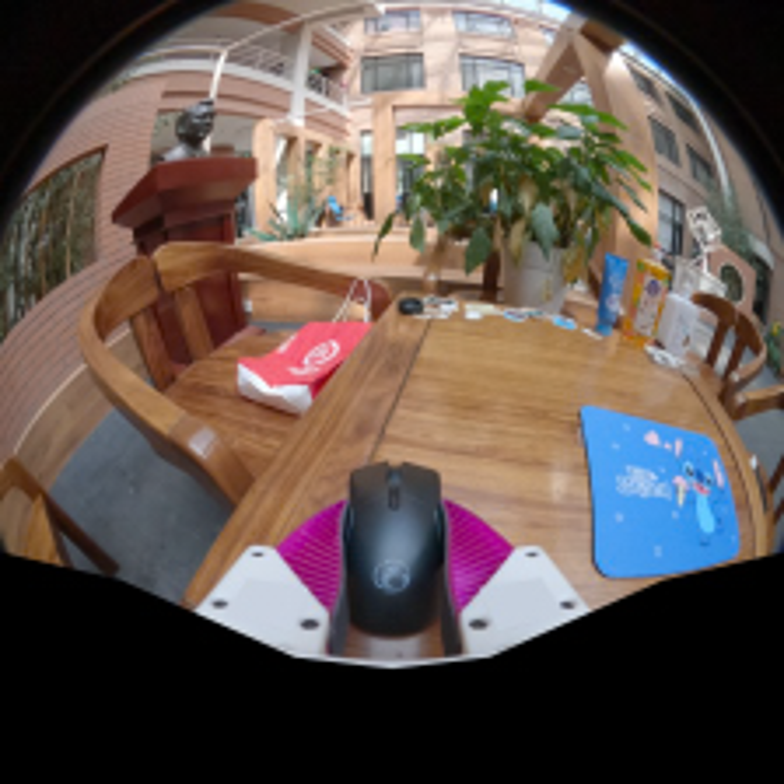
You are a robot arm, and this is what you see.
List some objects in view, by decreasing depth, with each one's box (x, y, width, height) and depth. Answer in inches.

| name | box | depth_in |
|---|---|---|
| red wooden pedestal | [112, 158, 144, 206] | 33.0 |
| green potted plant | [402, 80, 249, 232] | 30.8 |
| red and white bag | [238, 280, 133, 133] | 23.6 |
| blue tube | [595, 256, 35, 80] | 16.9 |
| wooden chair | [80, 242, 274, 262] | 11.8 |

